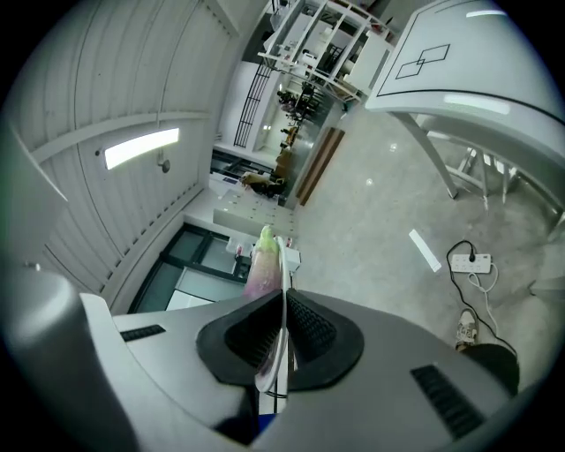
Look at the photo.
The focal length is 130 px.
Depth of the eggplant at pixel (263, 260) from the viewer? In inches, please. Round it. I'd say 5 inches.
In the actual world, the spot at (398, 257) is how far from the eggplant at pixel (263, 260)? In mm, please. It's about 1097 millimeters.
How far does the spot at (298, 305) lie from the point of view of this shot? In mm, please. Approximately 85 millimeters.
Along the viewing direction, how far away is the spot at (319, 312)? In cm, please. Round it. 7 centimeters.
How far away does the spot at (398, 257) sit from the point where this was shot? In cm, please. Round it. I'd say 79 centimeters.
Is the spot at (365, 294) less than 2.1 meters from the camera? Yes.
